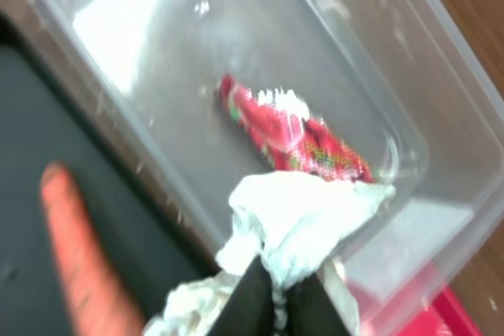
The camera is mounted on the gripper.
- Seen from the wrist camera, is moving the carrot at [79, 251] toward the red snack wrapper at [296, 139] a move to the right or to the left?
- right
- To land on the carrot at [79, 251], should the red snack wrapper at [296, 139] move up or down on screen?
- down
- Would the fingertips overshoot the red snack wrapper at [296, 139] if the gripper advanced 0.074 meters?
- no
